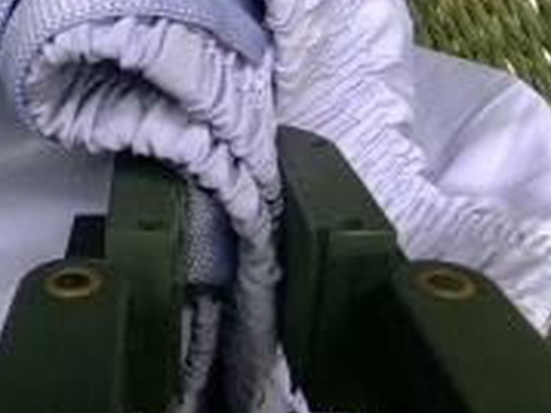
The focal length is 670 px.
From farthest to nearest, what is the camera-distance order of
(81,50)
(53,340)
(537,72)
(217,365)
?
(537,72) > (217,365) > (81,50) > (53,340)

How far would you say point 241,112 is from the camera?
0.094m

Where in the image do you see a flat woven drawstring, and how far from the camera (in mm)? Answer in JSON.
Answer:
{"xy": [32, 13], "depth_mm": 87}

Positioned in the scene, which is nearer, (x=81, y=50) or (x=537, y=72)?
(x=81, y=50)

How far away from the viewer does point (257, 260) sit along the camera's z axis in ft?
0.320

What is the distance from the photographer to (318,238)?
0.084m

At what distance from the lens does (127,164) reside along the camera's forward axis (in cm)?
9.5

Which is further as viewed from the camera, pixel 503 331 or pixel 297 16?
pixel 297 16

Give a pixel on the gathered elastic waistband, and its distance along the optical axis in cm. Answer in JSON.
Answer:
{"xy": [223, 195], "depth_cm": 9.4}

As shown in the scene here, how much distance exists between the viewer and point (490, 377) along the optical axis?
0.066m

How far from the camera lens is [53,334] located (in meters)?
0.065

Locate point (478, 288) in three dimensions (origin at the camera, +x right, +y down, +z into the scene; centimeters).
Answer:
(2.2, 0.9, 8.0)

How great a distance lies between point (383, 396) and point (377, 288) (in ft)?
0.042

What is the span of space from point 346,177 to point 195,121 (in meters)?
0.023

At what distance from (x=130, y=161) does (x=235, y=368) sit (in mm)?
38

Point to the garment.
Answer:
(481,164)

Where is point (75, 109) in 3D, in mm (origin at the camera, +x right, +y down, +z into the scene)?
(-28, -14, 92)

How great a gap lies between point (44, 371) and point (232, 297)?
4.5cm

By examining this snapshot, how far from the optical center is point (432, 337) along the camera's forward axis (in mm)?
71

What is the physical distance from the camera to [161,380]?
8.2 centimetres
